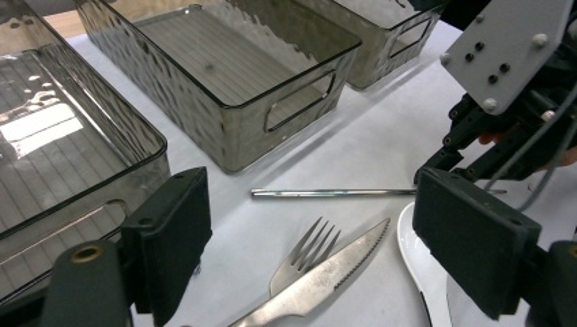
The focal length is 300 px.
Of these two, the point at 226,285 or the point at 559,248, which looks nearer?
the point at 559,248

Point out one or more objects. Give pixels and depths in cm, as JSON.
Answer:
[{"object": "fork", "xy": [306, 248], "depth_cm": 21.0}, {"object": "grey bins", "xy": [232, 67], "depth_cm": 33.2}]

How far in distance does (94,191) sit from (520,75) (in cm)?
21.6

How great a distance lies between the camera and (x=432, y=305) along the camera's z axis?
0.192 metres

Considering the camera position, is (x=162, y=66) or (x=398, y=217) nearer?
(x=162, y=66)

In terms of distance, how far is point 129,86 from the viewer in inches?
11.50

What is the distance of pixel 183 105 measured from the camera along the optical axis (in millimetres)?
234

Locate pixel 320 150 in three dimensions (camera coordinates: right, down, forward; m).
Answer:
(0.031, -0.012, 0.277)

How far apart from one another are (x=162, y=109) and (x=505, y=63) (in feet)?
0.853

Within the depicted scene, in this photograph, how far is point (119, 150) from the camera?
241mm

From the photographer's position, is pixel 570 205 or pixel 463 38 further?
pixel 570 205

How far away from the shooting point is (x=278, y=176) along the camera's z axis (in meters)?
0.253

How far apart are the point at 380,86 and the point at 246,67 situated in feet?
0.525

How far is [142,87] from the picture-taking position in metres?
0.284

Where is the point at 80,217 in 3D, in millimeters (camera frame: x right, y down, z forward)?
(-102, 27, 144)

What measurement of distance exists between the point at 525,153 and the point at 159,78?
0.880ft

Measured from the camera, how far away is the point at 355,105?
326 mm

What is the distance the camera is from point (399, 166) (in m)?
0.280
